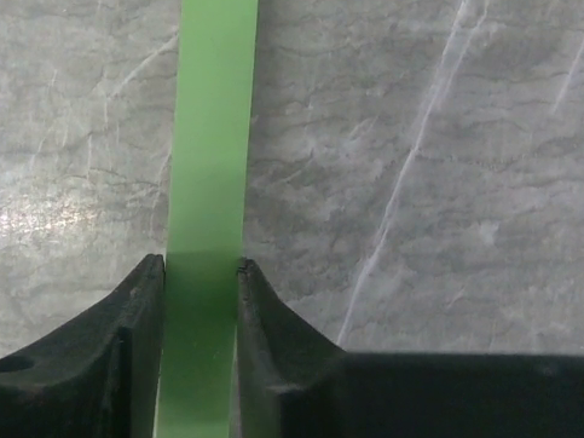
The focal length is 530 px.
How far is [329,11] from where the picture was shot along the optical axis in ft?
0.572

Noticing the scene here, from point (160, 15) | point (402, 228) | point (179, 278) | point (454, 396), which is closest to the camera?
point (454, 396)

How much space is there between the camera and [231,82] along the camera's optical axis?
0.141m

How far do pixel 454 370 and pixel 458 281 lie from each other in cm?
16.4

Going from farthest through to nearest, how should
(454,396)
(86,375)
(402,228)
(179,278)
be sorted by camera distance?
(402,228) → (179,278) → (86,375) → (454,396)

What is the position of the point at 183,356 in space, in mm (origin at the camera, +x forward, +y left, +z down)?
(141, 30, 37)

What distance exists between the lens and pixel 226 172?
14.1 cm

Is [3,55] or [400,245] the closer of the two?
[3,55]

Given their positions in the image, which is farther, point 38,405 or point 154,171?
point 154,171

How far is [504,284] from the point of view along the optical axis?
7.71 inches

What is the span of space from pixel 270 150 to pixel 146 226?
4.8 cm

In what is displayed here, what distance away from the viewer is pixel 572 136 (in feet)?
0.639

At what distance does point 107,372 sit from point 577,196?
179 mm

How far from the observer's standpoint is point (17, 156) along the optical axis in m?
0.160

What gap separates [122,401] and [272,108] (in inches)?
4.53

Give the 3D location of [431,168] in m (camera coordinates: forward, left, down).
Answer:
(0.186, -0.047, -0.017)

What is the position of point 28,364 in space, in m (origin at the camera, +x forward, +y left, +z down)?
(0.070, 0.037, 0.021)

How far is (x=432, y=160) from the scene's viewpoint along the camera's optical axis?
0.611 ft

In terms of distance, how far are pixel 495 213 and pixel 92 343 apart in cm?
15.2

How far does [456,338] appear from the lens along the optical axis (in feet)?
0.638

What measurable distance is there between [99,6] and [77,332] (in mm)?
118

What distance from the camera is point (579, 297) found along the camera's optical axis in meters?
0.201

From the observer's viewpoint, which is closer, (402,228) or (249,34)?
(249,34)
